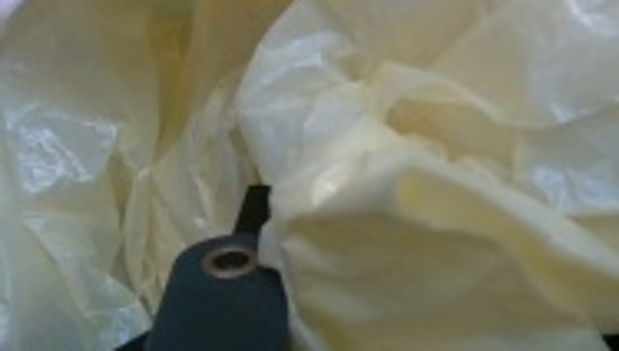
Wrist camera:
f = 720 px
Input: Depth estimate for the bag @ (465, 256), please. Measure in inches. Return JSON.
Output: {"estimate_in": 2.7}
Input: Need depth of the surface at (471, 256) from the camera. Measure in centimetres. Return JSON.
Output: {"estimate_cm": 6.8}
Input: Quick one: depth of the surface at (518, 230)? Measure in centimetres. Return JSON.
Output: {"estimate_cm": 6.6}
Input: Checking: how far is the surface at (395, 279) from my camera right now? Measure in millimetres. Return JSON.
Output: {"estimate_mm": 71}
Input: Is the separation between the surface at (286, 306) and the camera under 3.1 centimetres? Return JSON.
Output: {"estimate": false}
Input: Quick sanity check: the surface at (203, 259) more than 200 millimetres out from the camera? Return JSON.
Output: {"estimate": false}
